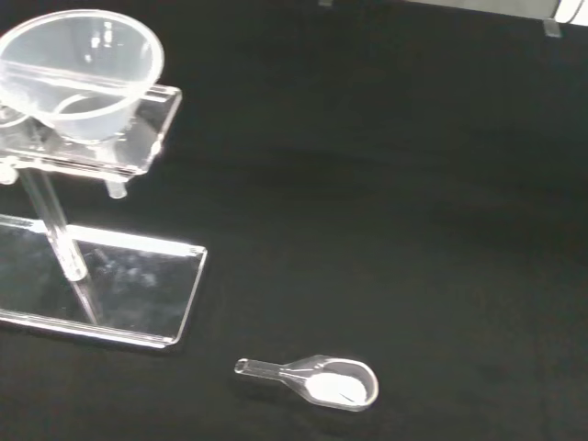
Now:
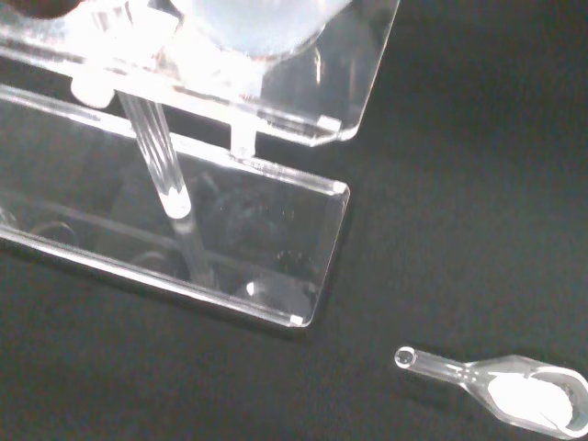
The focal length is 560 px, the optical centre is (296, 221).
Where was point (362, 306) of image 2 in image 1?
[214, 332]
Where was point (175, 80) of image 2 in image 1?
[47, 160]
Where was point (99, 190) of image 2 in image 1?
[17, 265]
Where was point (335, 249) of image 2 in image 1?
[196, 294]
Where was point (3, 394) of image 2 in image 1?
out of view
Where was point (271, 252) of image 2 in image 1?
[147, 299]
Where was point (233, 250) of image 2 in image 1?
[118, 300]
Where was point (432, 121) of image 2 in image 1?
[270, 204]
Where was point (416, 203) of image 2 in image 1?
[257, 259]
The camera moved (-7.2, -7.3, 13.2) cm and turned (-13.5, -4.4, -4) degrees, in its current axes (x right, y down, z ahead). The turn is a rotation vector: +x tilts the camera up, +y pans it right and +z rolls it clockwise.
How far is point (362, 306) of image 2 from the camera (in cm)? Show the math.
Same point in image 1: (214, 332)
Lens distortion: small
With the camera's turn undone = (214, 332) rotated by (13.5, 4.4, 4) degrees = (256, 194)
Disparity in y = 194 - 306 = -112 px
Pixels from centre = 194 - 221 = -27 px
Depth = (focal length * move down - pixels from centre * move ahead) / disparity = (560 * (-7.3) - (-27) * 13.2) / (-112) = (-4088 - (-356.4)) / (-112) = -3731.6 / (-112) = 33.3 cm
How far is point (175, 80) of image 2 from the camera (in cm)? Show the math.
Same point in image 1: (47, 160)
Lens distortion: small
With the camera's turn undone = (47, 160) rotated by (13.5, 4.4, 4) degrees = (94, 8)
Disparity in x = 94 - 175 = -81 px
Pixels from centre = 94 - 296 = -202 px
Depth = (focal length * move right - pixels from centre * move ahead) / disparity = (560 * (-7.2) - (-202) * 13.2) / (-81) = (-4032 - (-2666.4)) / (-81) = -1365.6 / (-81) = 16.9 cm
